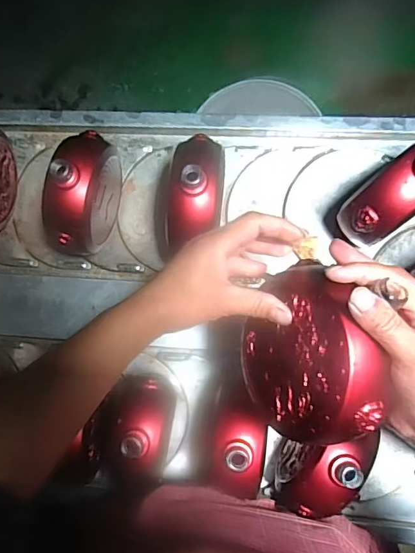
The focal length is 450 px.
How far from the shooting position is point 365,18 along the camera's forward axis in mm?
1438

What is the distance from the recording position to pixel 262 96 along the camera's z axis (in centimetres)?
100.3

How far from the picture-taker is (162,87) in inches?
53.95

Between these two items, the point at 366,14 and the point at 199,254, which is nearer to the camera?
the point at 199,254

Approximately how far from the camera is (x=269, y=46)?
1.46m

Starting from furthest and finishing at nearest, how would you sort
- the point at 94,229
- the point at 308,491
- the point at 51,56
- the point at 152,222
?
the point at 51,56 > the point at 152,222 > the point at 94,229 > the point at 308,491

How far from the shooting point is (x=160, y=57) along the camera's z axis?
1.43 metres

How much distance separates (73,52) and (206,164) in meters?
1.10

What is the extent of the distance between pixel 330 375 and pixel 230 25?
1393mm

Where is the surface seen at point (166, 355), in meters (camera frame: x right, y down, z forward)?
(-0.057, 0.111, 0.601)

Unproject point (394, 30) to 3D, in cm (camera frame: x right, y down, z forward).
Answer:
(52.6, -69.2, 143.1)

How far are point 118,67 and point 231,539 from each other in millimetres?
1370

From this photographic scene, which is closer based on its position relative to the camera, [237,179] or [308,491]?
[308,491]

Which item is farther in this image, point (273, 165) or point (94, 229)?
point (273, 165)

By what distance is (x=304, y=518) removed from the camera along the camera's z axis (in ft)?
1.49

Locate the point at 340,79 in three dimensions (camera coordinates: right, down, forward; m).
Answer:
(0.380, -0.567, 1.435)

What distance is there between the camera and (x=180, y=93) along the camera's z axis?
4.430 feet

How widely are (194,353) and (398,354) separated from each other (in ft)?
1.12

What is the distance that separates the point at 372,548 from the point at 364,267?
0.34 meters

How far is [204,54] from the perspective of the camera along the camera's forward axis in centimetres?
144.6

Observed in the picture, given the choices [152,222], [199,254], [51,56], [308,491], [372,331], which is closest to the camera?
[372,331]

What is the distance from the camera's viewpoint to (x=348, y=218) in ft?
1.79

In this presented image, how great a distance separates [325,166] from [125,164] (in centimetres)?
27.2
